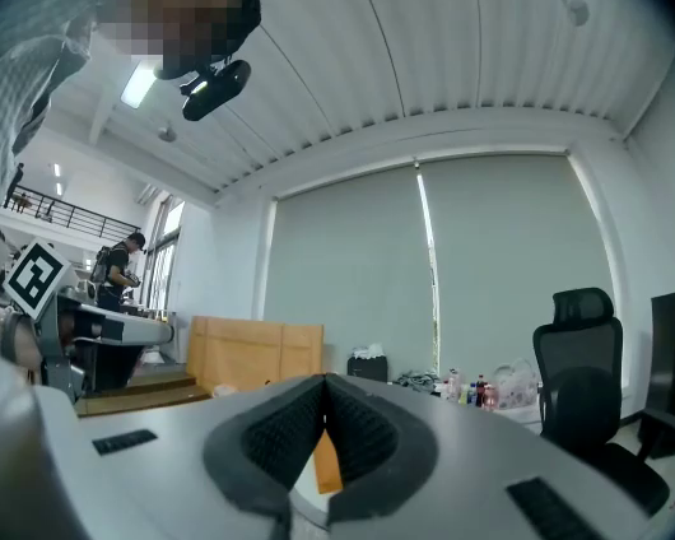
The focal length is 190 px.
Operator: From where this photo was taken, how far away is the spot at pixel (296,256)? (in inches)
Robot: 81.5 inches
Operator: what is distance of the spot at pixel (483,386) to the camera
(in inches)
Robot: 41.7 inches
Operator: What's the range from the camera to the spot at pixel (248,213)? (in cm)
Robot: 230.1 centimeters
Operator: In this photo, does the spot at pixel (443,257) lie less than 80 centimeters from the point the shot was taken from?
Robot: no
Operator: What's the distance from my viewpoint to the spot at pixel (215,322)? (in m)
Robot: 2.018 meters
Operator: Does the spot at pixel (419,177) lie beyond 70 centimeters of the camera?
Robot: yes
